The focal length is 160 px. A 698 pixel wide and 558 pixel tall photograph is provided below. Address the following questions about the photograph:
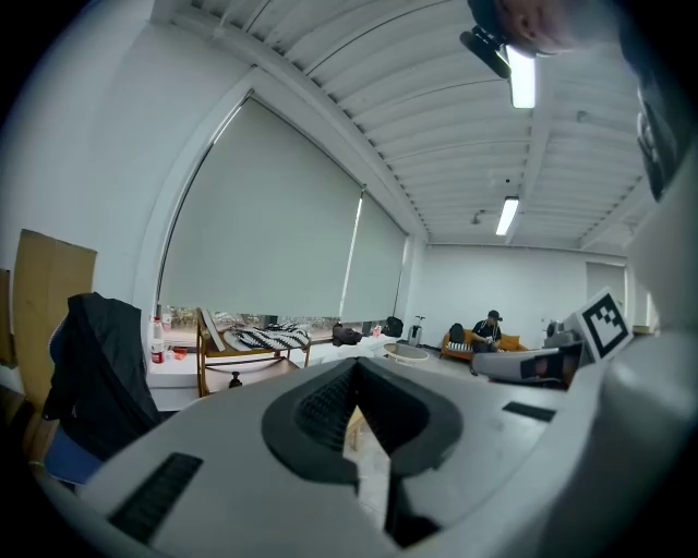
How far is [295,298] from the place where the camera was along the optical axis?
151.8 cm

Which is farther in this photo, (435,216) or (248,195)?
(435,216)

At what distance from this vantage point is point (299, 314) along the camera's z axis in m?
1.567

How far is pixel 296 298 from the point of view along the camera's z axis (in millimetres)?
1524

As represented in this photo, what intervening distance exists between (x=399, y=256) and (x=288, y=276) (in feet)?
8.133

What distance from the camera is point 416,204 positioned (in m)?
2.876

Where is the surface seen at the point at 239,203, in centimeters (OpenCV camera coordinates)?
(-85.6, -57.1, 104.0)

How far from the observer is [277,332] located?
1047mm

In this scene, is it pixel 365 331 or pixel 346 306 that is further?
pixel 365 331

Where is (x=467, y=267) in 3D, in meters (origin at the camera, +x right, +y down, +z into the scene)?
(2.757, -0.258, 3.468)

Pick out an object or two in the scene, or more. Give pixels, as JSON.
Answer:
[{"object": "person", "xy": [490, 328]}]

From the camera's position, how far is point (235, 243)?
1060 mm

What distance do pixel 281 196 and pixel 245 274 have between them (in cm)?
73.8

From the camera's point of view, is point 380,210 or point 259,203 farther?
point 380,210

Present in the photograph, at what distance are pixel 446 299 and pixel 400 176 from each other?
293.1cm

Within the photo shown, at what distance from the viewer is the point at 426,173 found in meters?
2.039

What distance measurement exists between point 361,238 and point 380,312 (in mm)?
1360

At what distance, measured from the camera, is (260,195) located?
1.156m
